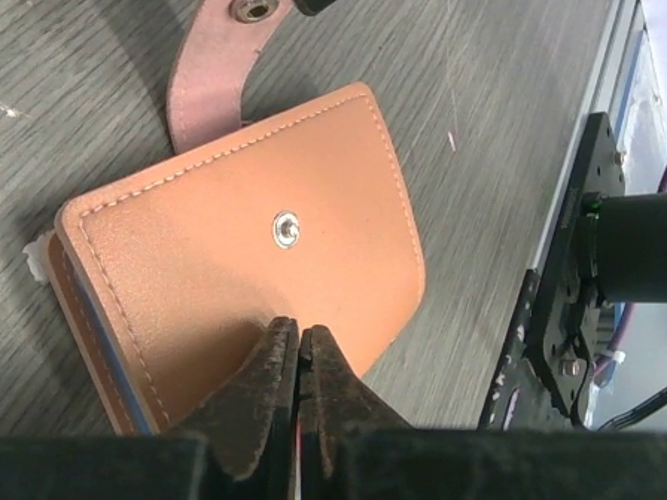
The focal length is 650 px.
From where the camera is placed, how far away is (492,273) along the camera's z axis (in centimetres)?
29.5

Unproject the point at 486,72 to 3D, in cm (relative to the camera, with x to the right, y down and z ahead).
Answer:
(7.0, -8.2, 30.0)

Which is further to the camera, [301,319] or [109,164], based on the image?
[301,319]

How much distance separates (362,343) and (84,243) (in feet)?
0.28

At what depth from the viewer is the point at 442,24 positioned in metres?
0.27

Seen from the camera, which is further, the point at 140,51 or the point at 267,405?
the point at 140,51

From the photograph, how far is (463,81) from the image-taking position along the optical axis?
279 mm

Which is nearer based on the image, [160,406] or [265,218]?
[160,406]

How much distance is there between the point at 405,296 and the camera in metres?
0.19

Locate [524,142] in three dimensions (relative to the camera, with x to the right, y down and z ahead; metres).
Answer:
(0.098, -0.056, 0.337)

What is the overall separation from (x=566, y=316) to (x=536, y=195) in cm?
6.6

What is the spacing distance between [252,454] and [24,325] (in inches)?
2.67

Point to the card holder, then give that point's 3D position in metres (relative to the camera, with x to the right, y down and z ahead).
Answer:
(256,253), at (-0.017, 0.001, 0.144)

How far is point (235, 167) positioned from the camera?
0.467 feet

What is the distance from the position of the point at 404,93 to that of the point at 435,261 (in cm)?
6.5

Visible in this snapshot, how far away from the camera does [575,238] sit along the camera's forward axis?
0.36 meters

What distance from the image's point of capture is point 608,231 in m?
0.36

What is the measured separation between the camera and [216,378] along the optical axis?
132mm
